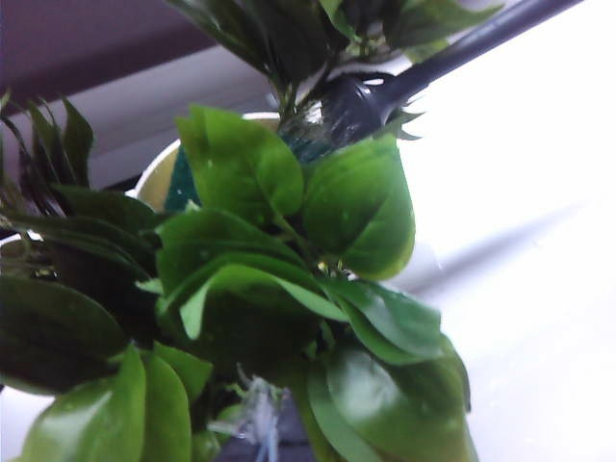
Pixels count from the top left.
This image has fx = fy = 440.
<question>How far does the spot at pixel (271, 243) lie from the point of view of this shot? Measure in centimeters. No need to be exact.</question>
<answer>about 15 centimeters</answer>
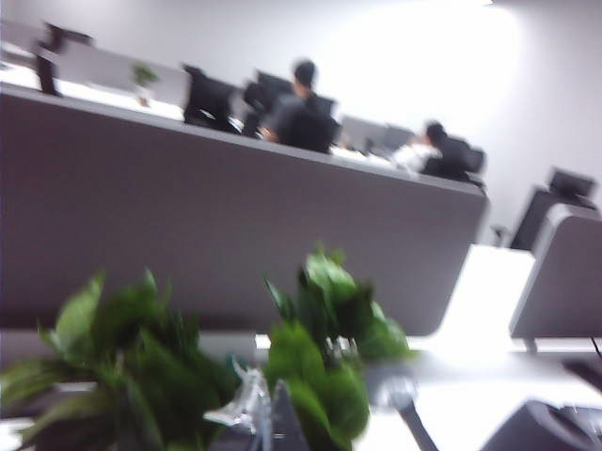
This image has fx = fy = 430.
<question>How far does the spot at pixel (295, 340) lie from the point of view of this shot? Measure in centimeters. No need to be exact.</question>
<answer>about 33 centimeters</answer>
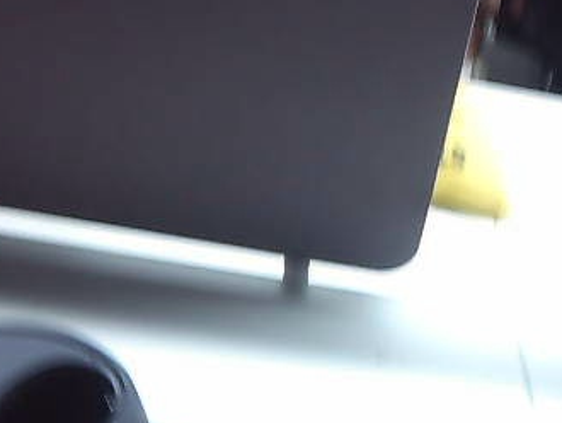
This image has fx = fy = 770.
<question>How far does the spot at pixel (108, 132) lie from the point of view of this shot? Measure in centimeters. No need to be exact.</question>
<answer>about 65 centimeters</answer>
